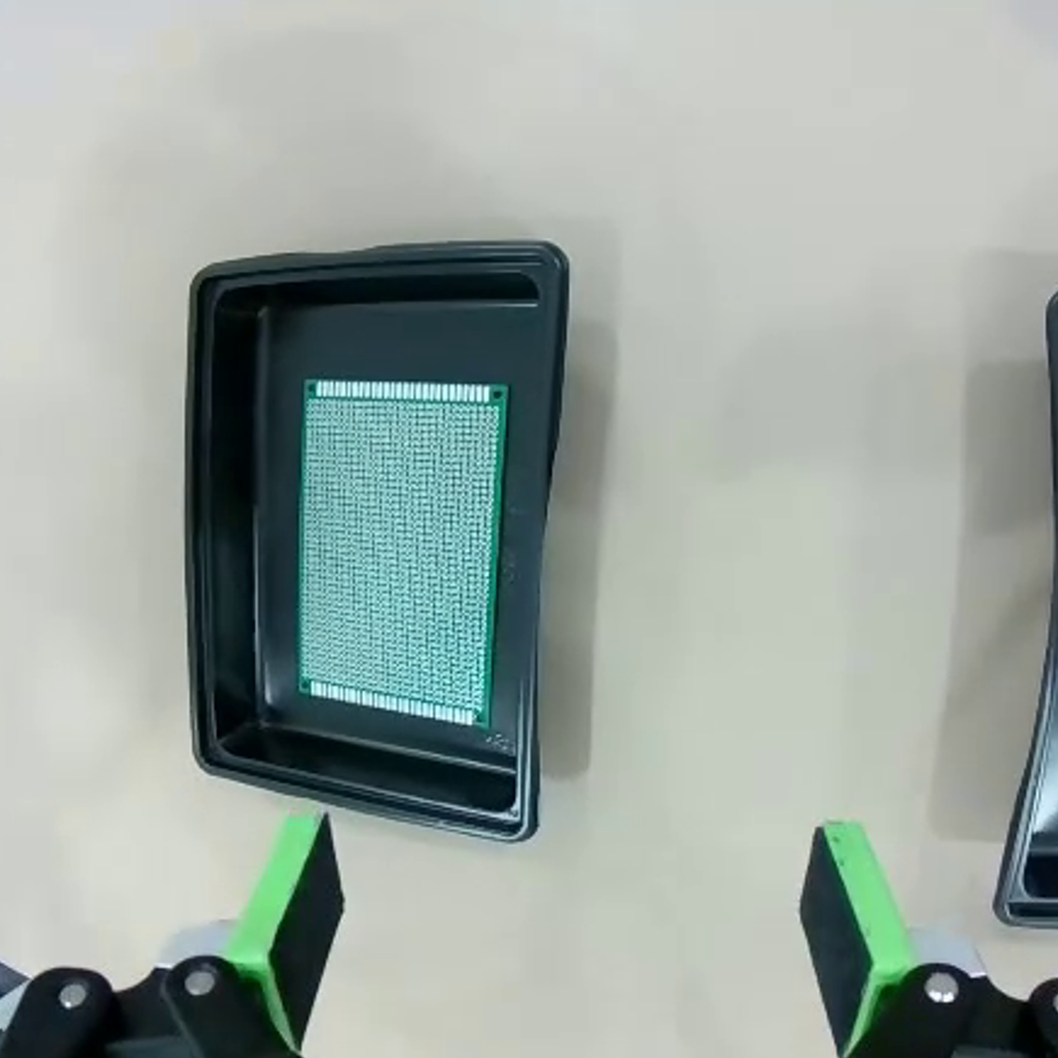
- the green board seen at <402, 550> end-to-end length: 4.7 inches.
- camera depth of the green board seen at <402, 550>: 12.0 inches.
